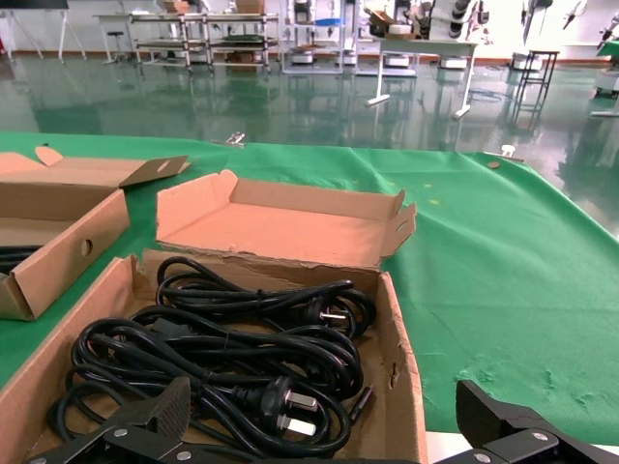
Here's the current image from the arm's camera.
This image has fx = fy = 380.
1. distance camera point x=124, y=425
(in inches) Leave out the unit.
4.0
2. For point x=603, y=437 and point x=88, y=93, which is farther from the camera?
point x=88, y=93
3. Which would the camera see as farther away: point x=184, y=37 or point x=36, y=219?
point x=184, y=37
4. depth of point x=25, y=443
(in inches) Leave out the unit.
9.2
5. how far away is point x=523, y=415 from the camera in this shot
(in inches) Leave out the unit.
4.4
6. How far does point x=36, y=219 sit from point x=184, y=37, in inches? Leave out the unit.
203.5
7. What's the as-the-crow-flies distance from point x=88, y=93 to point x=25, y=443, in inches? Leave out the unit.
185.4
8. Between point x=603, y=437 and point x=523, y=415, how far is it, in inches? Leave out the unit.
7.6
